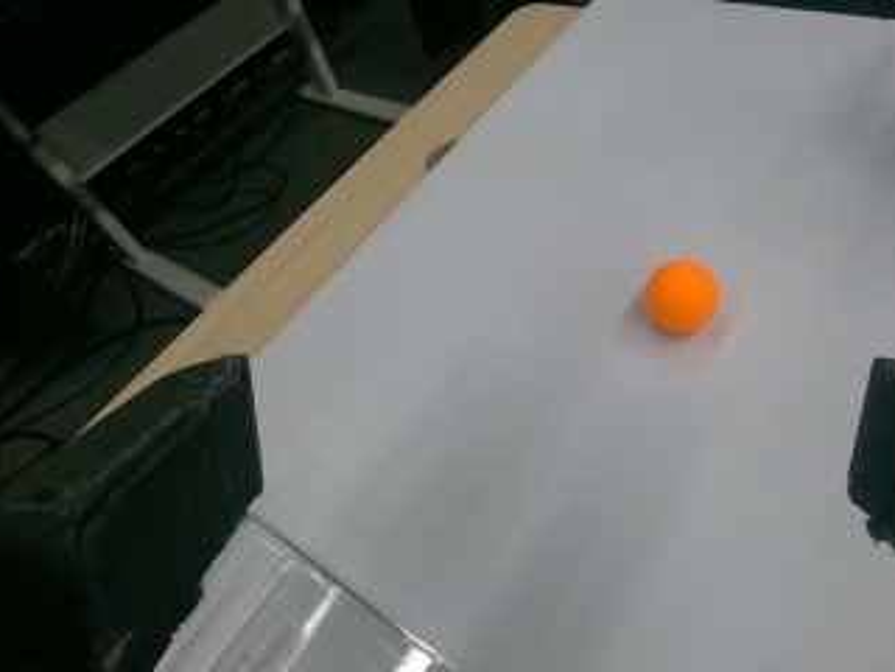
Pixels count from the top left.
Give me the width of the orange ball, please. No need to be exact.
Roughly 0.04 m.
